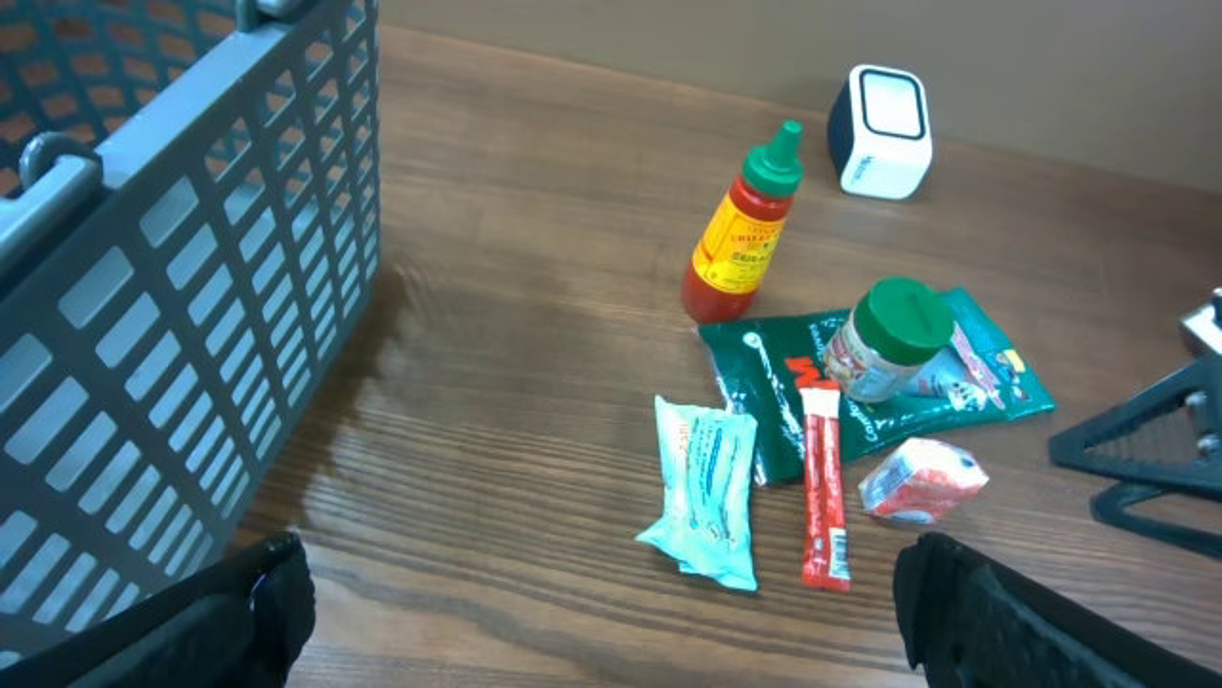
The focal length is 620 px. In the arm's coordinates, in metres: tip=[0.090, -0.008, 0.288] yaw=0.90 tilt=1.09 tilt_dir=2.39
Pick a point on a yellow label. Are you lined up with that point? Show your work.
Yellow label: at (732, 257)
Going straight down, the gripper lands: below the picture
Offset right in the picture ≈ 0.126 m
Offset up in the picture ≈ 0.302 m
Picture right, in the arm's axes = (cos(yaw), sin(yaw)) = (cos(0.90), sin(0.90)) = (0.622, 0.783)
Picture up, in the arm's axes = (-sin(yaw), cos(yaw)) = (-0.783, 0.622)
Move = offset right × picture right + offset up × picture up = 0.126 × (0.622, 0.783) + 0.302 × (-0.783, 0.622) = (-0.158, 0.287) m
New position = tip + move = (0.090, -0.008) + (-0.158, 0.287) = (-0.068, 0.279) m
Distance to move = √((-0.158)² + 0.287²) = 0.328 m
Lined up (within 0.02 m)? 0.328 ≥ 0.02, so no
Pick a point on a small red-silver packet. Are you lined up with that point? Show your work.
Small red-silver packet: at (927, 478)
Going straight down, the gripper lands: below the picture
Offset right in the picture ≈ 0.244 m
Offset up in the picture ≈ 0.137 m
Picture right, in the arm's axes = (cos(yaw), sin(yaw)) = (cos(0.90), sin(0.90)) = (0.622, 0.783)
Picture up, in the arm's axes = (-sin(yaw), cos(yaw)) = (-0.783, 0.622)
Move = offset right × picture right + offset up × picture up = 0.244 × (0.622, 0.783) + 0.137 × (-0.783, 0.622) = (0.044, 0.276) m
New position = tip + move = (0.090, -0.008) + (0.044, 0.276) = (0.134, 0.268) m
Distance to move = √(0.044² + 0.276²) = 0.279 m
Lined up (within 0.02 m)? 0.279 ≥ 0.02, so no
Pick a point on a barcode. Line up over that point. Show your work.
Barcode: at (837, 534)
Going straight down, the gripper lands: below the picture
Offset right in the picture ≈ 0.203 m
Offset up in the picture ≈ 0.117 m
Picture right, in the arm's axes = (cos(yaw), sin(yaw)) = (cos(0.90), sin(0.90)) = (0.622, 0.783)
Picture up, in the arm's axes = (-sin(yaw), cos(yaw)) = (-0.783, 0.622)
Move = offset right × picture right + offset up × picture up = 0.203 × (0.622, 0.783) + 0.117 × (-0.783, 0.622) = (0.035, 0.232) m
New position = tip + move = (0.090, -0.008) + (0.035, 0.232) = (0.125, 0.224) m
Distance to move = √(0.035² + 0.232²) = 0.235 m
Already lined up (within 0.02 m)? 0.235 ≥ 0.02, so no
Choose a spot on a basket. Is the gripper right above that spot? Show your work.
Basket: at (188, 232)
Going straight down, the gripper lands: below the picture
Offset right in the picture ≈ -0.140 m
Offset up in the picture ≈ 0.130 m
Picture right, in the arm's axes = (cos(yaw), sin(yaw)) = (cos(0.90), sin(0.90)) = (0.622, 0.783)
Picture up, in the arm's axes = (-sin(yaw), cos(yaw)) = (-0.783, 0.622)
Move = offset right × picture right + offset up × picture up = -0.140 × (0.622, 0.783) + 0.130 × (-0.783, 0.622) = (-0.189, -0.029) m
New position = tip + move = (0.090, -0.008) + (-0.189, -0.029) = (-0.099, -0.037) m
Distance to move = √((-0.189)² + (-0.029)²) = 0.191 m
Lined up (within 0.02 m)? 0.191 ≥ 0.02, so no
